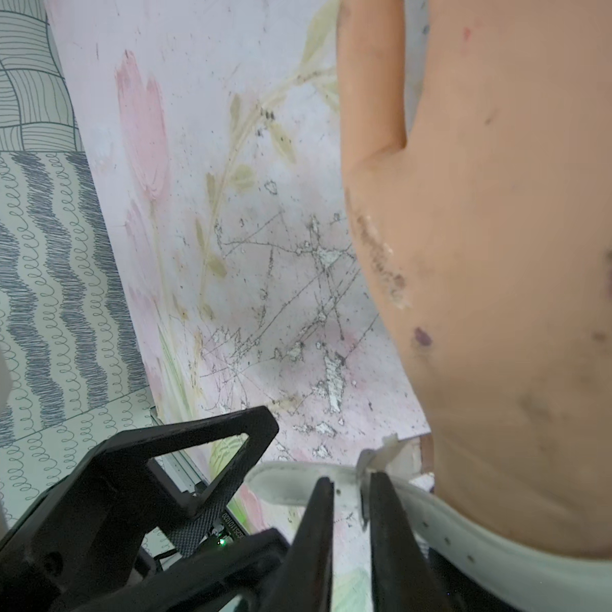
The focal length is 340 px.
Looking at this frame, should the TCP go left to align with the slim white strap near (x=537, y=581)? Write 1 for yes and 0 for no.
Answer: 0
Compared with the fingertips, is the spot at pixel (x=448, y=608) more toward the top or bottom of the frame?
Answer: bottom
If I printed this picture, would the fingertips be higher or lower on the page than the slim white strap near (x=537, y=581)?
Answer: higher
